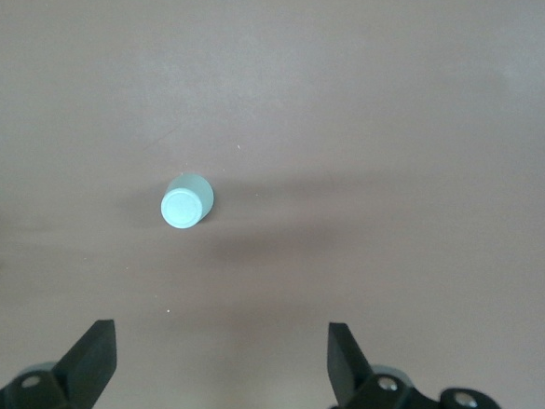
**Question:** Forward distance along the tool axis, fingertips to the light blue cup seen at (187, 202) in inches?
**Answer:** Approx. 12.9 inches.

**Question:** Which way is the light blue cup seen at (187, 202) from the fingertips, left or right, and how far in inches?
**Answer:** Left: 2.7 inches.

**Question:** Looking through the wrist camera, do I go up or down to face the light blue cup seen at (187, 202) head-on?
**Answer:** Up.

